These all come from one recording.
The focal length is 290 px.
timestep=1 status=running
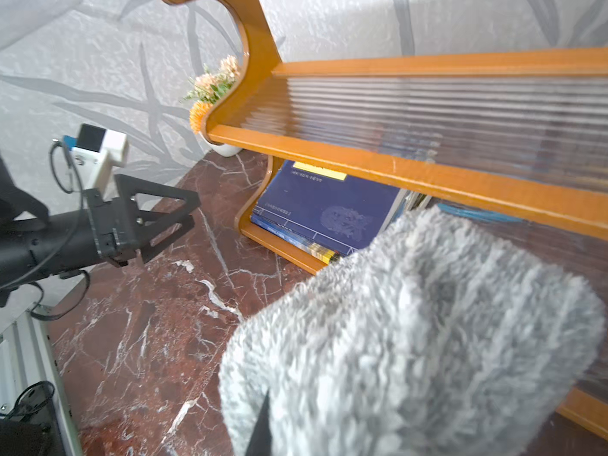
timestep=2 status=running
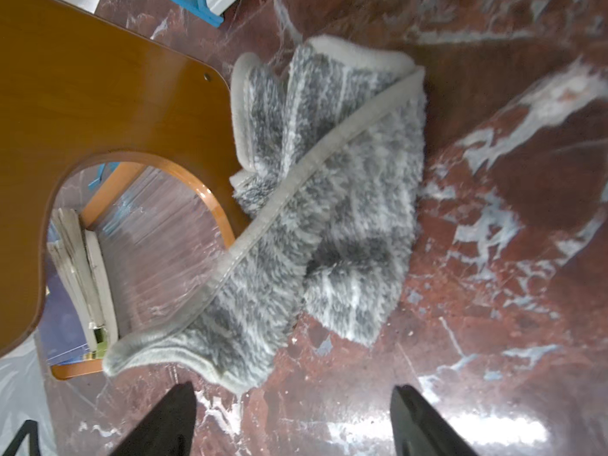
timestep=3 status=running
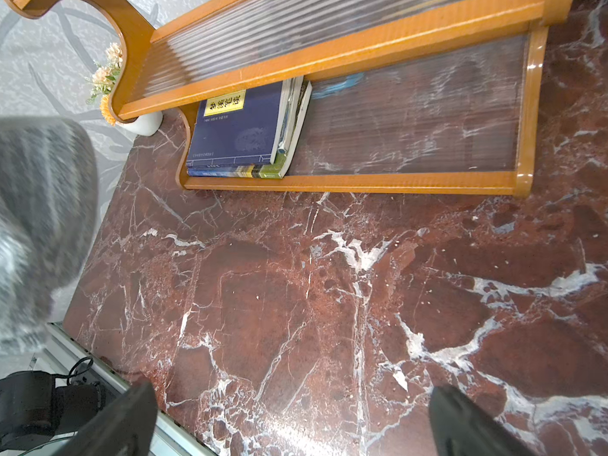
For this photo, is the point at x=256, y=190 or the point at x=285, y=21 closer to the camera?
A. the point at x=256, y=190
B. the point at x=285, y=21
B. the point at x=285, y=21
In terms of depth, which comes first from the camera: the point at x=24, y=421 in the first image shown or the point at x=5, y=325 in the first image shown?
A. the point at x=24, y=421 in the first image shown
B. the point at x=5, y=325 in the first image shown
A. the point at x=24, y=421 in the first image shown
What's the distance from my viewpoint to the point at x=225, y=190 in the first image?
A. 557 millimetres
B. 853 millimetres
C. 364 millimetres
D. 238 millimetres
A. 557 millimetres
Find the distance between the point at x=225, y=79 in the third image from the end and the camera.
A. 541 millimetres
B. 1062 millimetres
A. 541 millimetres
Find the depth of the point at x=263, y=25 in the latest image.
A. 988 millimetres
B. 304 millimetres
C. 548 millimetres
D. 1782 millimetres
B. 304 millimetres
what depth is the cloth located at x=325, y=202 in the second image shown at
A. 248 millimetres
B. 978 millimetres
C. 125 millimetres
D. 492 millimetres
C. 125 millimetres
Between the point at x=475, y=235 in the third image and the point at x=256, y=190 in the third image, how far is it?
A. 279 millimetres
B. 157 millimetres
A. 279 millimetres
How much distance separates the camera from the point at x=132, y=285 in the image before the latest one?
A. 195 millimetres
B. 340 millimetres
B. 340 millimetres
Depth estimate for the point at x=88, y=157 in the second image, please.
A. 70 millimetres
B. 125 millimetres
B. 125 millimetres
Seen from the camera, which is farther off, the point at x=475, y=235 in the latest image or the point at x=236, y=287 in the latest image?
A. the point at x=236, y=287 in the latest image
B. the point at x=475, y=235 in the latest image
A. the point at x=236, y=287 in the latest image
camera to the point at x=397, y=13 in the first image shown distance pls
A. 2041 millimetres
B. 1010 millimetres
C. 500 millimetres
C. 500 millimetres
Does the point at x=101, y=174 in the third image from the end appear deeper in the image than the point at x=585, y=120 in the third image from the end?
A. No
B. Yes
B. Yes
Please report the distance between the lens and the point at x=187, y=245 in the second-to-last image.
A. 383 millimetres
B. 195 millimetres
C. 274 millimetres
C. 274 millimetres
